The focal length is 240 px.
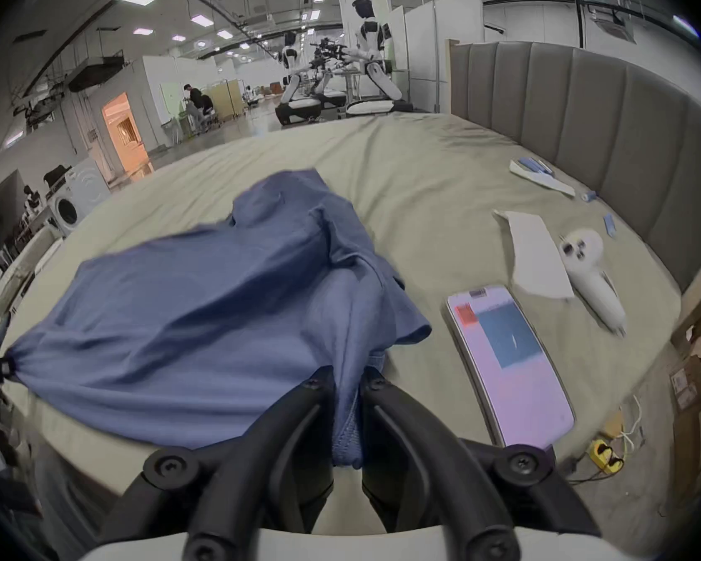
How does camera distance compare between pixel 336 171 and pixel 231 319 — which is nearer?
pixel 231 319

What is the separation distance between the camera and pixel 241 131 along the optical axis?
3877mm

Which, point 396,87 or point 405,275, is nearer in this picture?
point 405,275

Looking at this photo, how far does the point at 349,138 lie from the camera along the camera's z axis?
0.594 meters

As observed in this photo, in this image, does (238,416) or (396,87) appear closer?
(238,416)

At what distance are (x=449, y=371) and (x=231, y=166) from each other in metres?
0.679

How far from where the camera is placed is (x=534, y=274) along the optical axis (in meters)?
0.206

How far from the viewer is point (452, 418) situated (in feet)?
0.461

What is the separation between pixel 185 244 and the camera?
257mm

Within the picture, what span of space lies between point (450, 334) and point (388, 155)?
420 millimetres

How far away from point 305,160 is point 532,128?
2.145 ft

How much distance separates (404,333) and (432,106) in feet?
12.349

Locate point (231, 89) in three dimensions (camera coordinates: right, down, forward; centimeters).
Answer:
(-362.3, -581.3, 507.0)

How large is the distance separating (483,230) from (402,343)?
0.194 metres

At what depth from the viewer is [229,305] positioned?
0.174m

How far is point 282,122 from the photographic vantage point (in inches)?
122.91

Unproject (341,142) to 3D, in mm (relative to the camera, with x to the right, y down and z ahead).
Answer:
(-23, -373, 572)

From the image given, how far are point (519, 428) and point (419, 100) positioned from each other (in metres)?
4.219

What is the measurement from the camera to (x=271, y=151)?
59.8 centimetres

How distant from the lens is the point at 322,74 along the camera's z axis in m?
3.518

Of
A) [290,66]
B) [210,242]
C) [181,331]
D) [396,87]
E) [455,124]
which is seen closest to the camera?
[181,331]

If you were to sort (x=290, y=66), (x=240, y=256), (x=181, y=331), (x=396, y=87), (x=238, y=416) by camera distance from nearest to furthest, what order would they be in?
(x=238, y=416) < (x=181, y=331) < (x=240, y=256) < (x=396, y=87) < (x=290, y=66)

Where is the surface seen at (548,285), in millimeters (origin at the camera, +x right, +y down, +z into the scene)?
(208, 8, 194)
